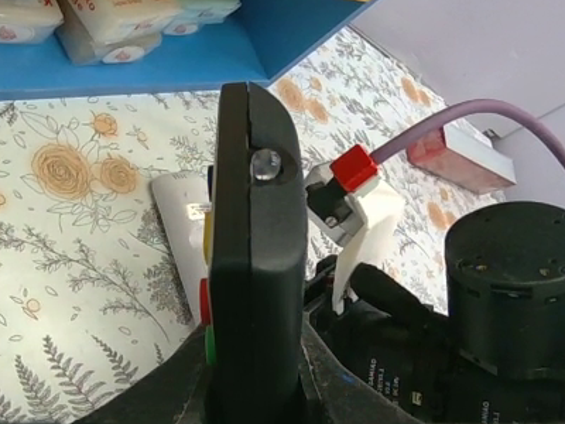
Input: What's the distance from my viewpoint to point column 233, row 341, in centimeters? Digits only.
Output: 8.0
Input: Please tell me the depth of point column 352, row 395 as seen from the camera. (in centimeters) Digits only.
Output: 8.9
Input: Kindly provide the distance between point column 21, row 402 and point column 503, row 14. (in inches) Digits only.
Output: 30.4
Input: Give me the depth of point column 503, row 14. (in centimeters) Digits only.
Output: 79.4
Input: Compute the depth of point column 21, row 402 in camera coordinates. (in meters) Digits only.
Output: 0.278
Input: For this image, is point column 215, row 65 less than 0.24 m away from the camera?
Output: no
